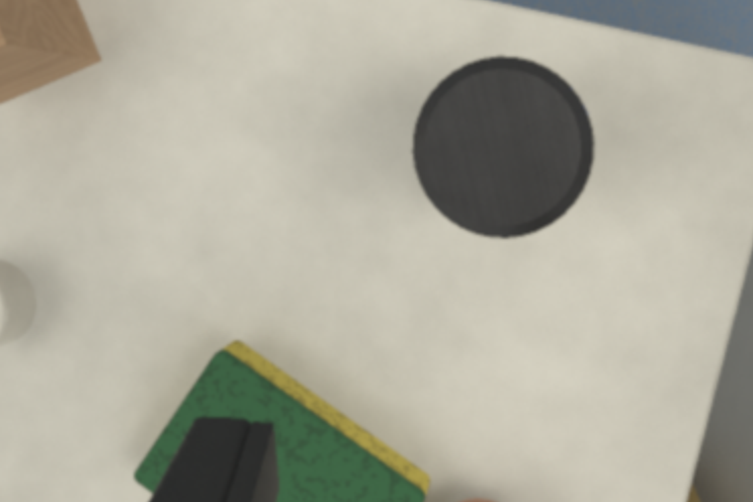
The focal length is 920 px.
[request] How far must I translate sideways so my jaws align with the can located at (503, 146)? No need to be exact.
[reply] 2 centimetres to the left
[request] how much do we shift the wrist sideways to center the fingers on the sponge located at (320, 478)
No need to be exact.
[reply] 9 centimetres to the left
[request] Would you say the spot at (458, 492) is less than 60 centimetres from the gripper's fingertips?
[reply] Yes
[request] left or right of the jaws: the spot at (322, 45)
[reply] Left
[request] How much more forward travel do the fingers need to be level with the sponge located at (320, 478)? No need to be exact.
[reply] About 21 centimetres
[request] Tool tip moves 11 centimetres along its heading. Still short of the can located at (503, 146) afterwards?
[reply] Yes
